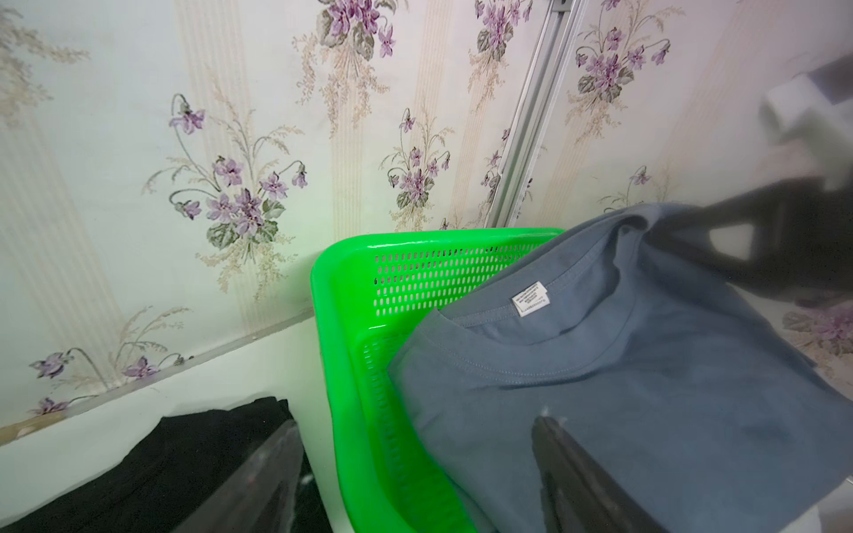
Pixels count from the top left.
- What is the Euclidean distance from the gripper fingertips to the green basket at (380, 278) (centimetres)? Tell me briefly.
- Estimated at 22.4 centimetres.
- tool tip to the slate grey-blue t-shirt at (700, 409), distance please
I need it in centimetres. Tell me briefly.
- Looks like 22.0 centimetres.
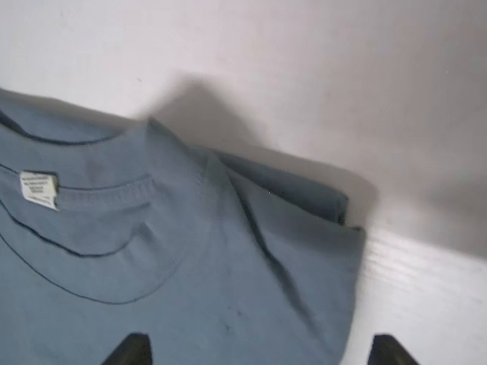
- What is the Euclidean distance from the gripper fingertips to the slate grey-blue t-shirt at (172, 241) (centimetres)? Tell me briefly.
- Estimated at 6.5 centimetres.
